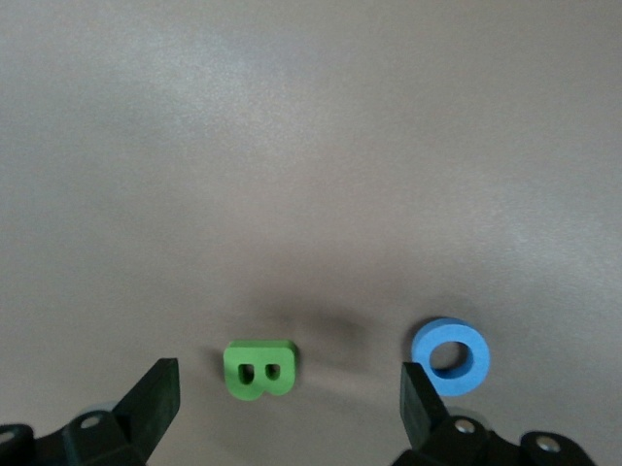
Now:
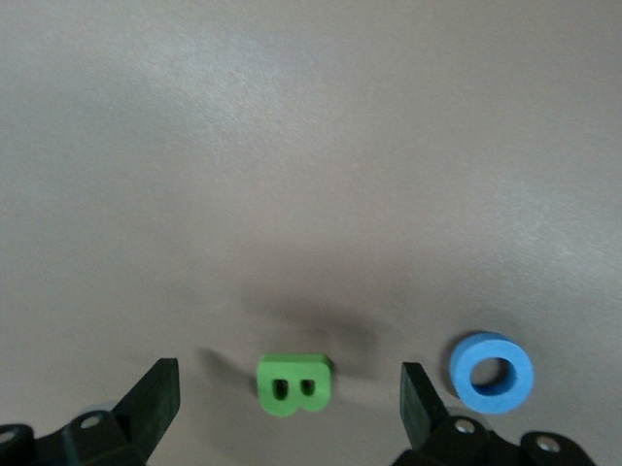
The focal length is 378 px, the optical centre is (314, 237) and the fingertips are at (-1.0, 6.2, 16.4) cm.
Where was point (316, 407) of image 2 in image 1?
[281, 391]
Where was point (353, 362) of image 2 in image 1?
[319, 348]
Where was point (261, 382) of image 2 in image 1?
[228, 366]
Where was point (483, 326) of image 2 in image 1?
[442, 312]
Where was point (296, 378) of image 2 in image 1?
[262, 363]
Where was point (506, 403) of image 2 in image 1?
[464, 385]
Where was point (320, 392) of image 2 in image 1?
[285, 376]
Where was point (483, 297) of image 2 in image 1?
[444, 284]
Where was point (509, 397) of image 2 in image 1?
[467, 380]
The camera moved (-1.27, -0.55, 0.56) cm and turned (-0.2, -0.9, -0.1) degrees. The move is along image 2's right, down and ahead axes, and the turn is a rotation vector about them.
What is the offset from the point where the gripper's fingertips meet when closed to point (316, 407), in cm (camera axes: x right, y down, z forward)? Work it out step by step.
Match in image 1: (281, 391)
Lens distortion: small
Without the rotation = (281, 391) rotated by (0.2, 0.9, 0.1) degrees = (287, 389)
Parallax in x = 287 − 316 = -29 px
Pixels from centre = 287 − 314 = -27 px
Depth = (focal length × move right − pixels from centre × move ahead) ÷ parallax = (378 × (-1.27) − (-27) × 0.56) ÷ (-29) = (-480.06 − (-15.12)) ÷ (-29) = -464.94 ÷ (-29) = 16.0 cm
Right of the camera = (x − centre x) × depth ÷ focal length = (316 − 314) × 16.0 ÷ 378 = 0.1 cm
Down from the camera = (y − centre y) × depth ÷ focal length = (407 − 237) × 16.0 ÷ 378 = 7.2 cm
From the fingertips = (right, down, depth) − fingertips = (0.1, 7.2, 16.0) − (-1.0, 6.2, 16.4) = (1.1, 1.0, -0.4) cm
Is that point where the fingertips would close? maybe
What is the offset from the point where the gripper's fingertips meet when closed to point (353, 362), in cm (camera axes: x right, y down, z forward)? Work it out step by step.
Match in image 1: (319, 348)
Lens distortion: small
Without the rotation = (319, 348) rotated by (0.2, 0.9, 0.1) degrees = (325, 347)
Parallax in x = 325 − 353 = -28 px
Pixels from centre = 325 − 314 = 11 px
Depth = (focal length × move right − pixels from centre × move ahead) ÷ parallax = (378 × (-1.27) − 11 × 0.56) ÷ (-28) = (-480.06 − 6.16) ÷ (-28) = -486.22 ÷ (-28) = 17.4 cm
Right of the camera = (x − centre x) × depth ÷ focal length = (353 − 314) × 17.4 ÷ 378 = 1.8 cm
Down from the camera = (y − centre y) × depth ÷ focal length = (362 − 237) × 17.4 ÷ 378 = 5.8 cm
From the fingertips = (right, down, depth) − fingertips = (1.8, 5.8, 17.4) − (-1.0, 6.2, 16.4) = (2.8, -0.4, 1.0) cm
Is that point where the fingertips would close? maybe
